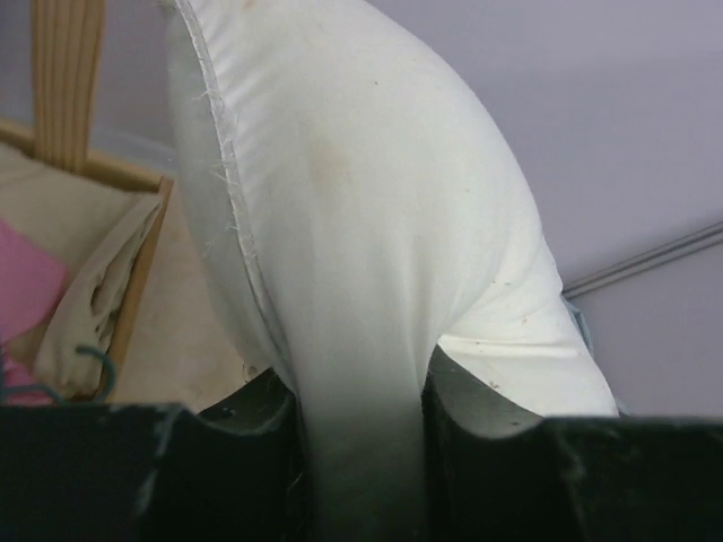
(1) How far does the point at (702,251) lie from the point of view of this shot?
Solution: 85.5 cm
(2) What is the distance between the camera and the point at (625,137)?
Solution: 61.9 cm
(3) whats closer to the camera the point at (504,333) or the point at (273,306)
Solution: the point at (273,306)
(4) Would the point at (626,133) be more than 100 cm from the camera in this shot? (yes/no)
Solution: no
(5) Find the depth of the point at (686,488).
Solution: 3.0 cm
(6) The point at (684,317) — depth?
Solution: 85.8 cm
